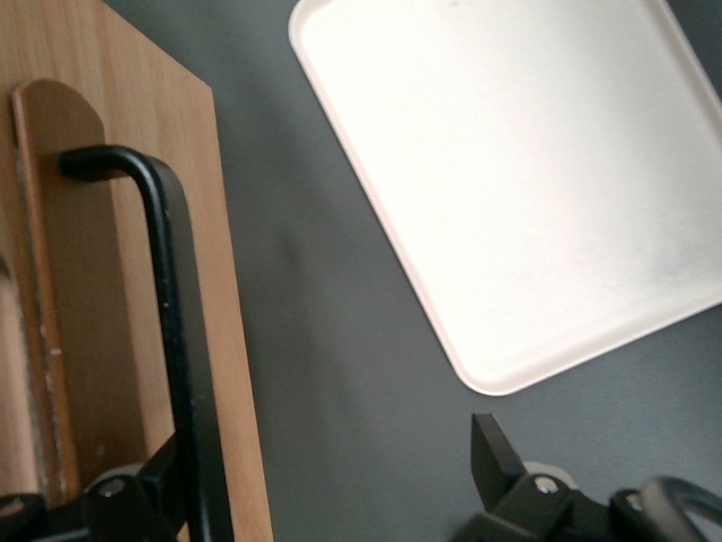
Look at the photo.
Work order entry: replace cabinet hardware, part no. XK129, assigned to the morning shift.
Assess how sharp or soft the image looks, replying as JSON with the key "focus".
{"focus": "slightly soft"}

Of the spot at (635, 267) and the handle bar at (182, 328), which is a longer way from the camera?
The spot at (635, 267).

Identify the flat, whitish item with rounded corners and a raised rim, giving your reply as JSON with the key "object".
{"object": "tray"}

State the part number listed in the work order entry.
The part number listed is XK129.

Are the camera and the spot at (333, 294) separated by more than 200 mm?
Yes.

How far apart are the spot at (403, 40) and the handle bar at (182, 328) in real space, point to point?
Approximately 345 mm.

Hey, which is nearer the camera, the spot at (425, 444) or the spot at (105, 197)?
The spot at (105, 197).

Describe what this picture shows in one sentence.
A pale rectangular tray with rounded corners lies on a dark grey surface beside a wooden object with a black handle, with parts of a black gripper at the bottom edge.

